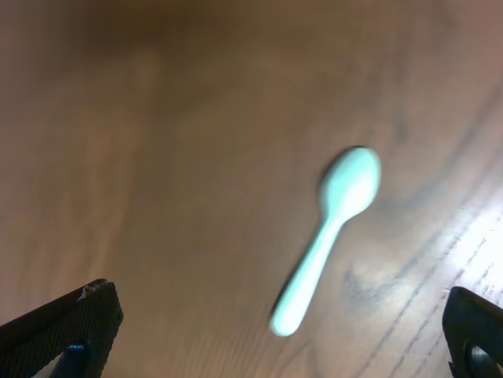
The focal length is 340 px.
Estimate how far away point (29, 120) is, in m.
0.26
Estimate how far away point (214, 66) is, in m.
0.24
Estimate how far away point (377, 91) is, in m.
0.23
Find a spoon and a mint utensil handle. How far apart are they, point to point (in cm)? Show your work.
Spoon: at (350, 184), depth ≈ 24.1 cm
Mint utensil handle: at (299, 290), depth ≈ 26.5 cm
Difference in the image plane ≈ 8.9 cm
Depth difference = 26.5 - 24.1 = 2.4 cm
Straight-line distance = sqrt(difference in the image plane^2 + depth difference^2) = sqrt(8.9^2 + 2.4^2) = 9.2 cm
